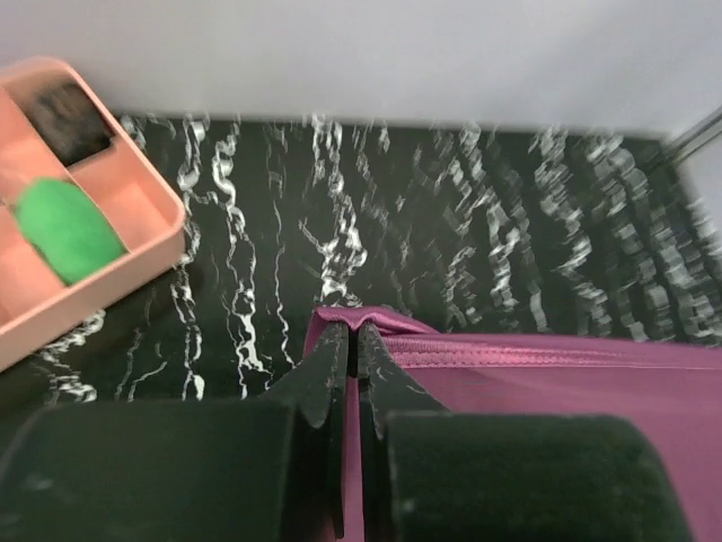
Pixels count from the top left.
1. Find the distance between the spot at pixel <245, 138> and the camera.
~55.4 cm
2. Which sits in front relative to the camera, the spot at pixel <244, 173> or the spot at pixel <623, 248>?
The spot at pixel <244, 173>
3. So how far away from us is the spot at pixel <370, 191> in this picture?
~56.6 cm
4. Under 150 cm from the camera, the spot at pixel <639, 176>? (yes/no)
Yes
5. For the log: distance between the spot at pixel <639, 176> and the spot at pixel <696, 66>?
~16.2 cm
